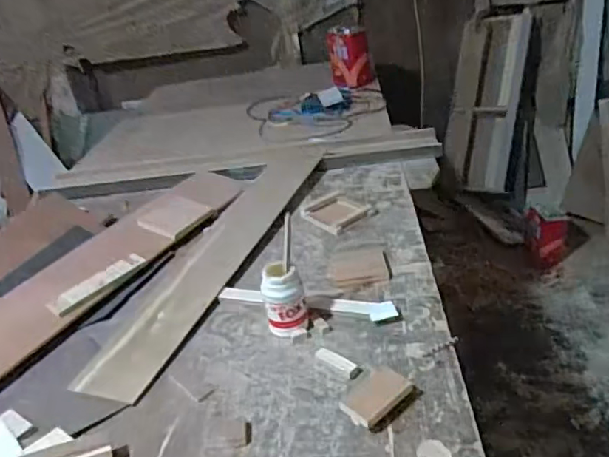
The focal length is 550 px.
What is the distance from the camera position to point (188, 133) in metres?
2.42

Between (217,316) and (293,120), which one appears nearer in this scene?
(217,316)

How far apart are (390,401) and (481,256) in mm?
1791

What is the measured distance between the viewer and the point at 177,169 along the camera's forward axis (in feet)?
5.70

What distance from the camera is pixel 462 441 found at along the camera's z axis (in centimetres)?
78.9

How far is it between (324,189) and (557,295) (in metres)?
1.24

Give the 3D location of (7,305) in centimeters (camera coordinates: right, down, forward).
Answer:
(-64.8, 16.8, 118.8)

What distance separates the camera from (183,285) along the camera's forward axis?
120.2 centimetres

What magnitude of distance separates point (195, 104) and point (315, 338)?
1.70m

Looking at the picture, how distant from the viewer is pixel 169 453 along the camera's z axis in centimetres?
83.9

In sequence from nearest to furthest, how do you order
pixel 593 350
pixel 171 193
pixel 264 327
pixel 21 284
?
pixel 264 327, pixel 21 284, pixel 171 193, pixel 593 350

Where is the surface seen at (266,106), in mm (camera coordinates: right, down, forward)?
(-163, -520, 2334)

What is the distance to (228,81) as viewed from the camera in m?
2.48

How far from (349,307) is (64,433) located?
1.775 ft

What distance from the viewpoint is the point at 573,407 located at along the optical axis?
70.62 inches

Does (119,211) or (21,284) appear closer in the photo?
(21,284)

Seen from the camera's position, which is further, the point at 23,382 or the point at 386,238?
the point at 386,238

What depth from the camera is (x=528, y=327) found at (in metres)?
2.10

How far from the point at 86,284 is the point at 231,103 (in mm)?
1486

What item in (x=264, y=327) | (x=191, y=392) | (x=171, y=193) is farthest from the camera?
(x=171, y=193)

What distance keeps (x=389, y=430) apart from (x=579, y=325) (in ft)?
5.10

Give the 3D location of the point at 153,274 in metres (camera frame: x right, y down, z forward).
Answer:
(-0.353, 0.108, 1.272)

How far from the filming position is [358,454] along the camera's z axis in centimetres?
79.6
